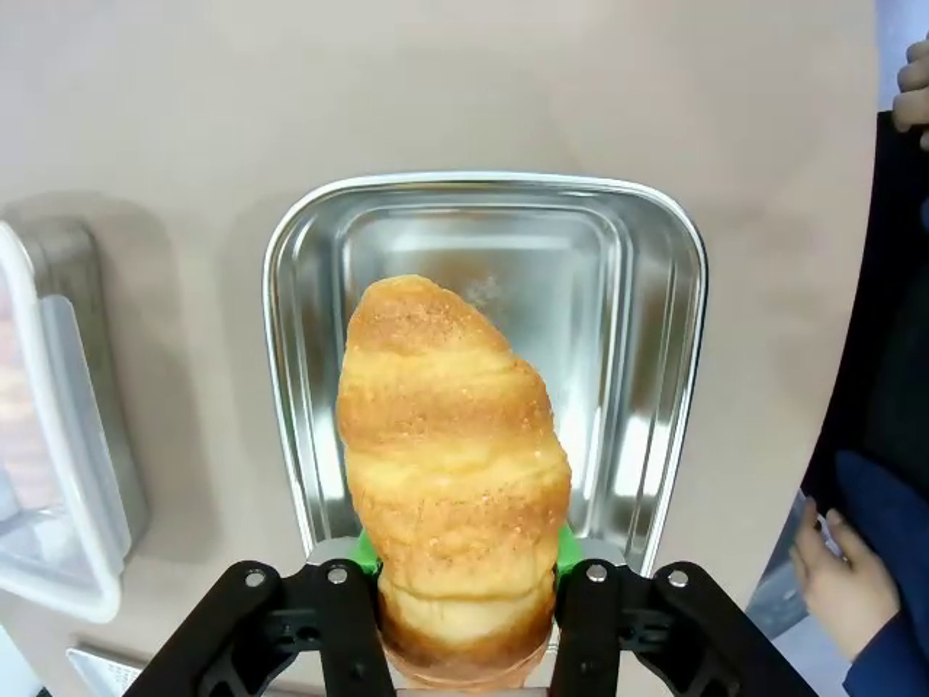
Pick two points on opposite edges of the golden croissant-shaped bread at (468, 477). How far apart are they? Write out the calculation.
Real size ≈ 4.6 cm
Endpoints: (353, 502), (568, 457)
Apparent size = √((568 - 353)² + (502 - 457)²) = 220 px
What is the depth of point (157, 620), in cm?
26.8
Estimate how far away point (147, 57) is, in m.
0.158
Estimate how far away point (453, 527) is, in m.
0.095
